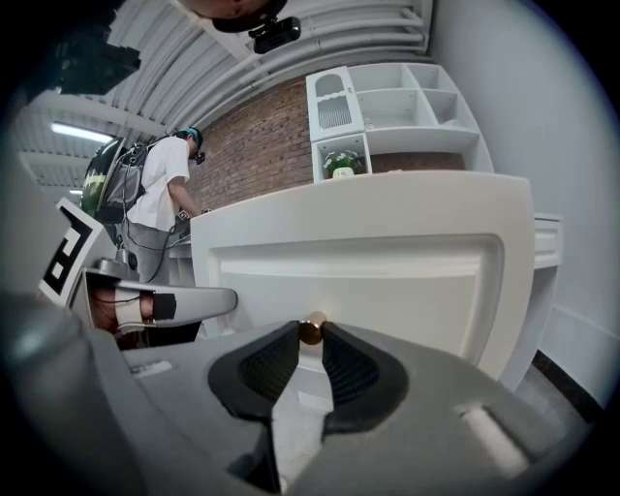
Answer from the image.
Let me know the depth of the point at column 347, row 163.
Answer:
70.4cm.
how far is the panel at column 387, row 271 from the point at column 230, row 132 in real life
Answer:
Around 210.6cm.
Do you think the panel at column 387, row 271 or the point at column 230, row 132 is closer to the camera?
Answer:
The closer one is the panel at column 387, row 271.
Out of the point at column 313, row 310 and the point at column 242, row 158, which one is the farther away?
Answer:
The point at column 242, row 158 is the farther one.
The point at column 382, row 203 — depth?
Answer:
I'd estimate 9.5cm.
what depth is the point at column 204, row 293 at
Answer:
Estimated at 10.6cm.
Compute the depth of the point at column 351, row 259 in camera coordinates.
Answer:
10.7cm, roughly.
